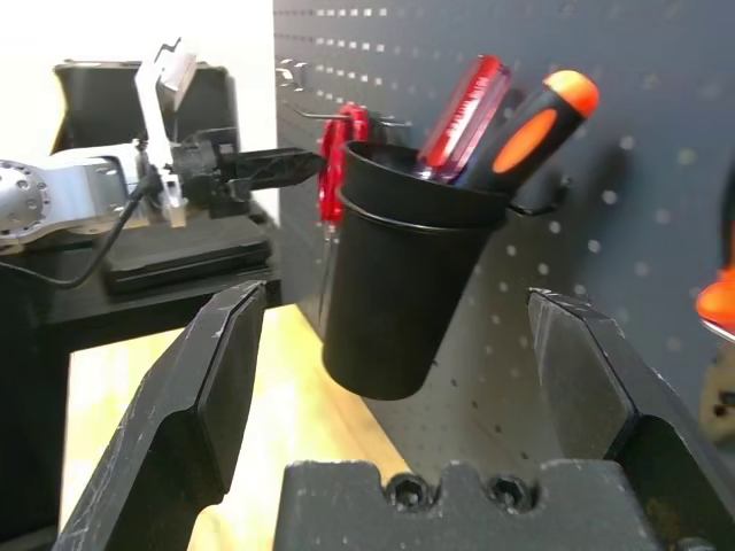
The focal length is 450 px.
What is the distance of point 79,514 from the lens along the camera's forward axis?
6.4cm

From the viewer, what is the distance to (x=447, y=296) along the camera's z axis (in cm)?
21.7

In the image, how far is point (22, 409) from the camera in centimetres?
65.1

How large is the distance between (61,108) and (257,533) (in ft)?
4.15

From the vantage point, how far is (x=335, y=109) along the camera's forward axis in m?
0.45

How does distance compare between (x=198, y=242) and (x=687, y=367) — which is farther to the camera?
(x=198, y=242)

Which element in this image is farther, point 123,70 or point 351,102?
point 123,70

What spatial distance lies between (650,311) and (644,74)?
10.0cm

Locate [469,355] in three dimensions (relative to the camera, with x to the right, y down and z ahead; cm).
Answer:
(7.7, 5.8, 32.2)

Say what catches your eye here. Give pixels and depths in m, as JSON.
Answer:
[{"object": "black cup", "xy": [395, 276], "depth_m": 0.207}]

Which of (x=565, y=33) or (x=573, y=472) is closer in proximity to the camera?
(x=573, y=472)

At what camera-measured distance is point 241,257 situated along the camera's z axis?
0.97 meters

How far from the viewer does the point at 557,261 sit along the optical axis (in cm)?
24.1

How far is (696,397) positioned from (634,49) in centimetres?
14.6

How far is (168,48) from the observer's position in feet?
1.04

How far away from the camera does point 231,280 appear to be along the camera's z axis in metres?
0.94

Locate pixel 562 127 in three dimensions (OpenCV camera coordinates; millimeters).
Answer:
(79, -57, 179)

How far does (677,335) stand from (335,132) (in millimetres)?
253
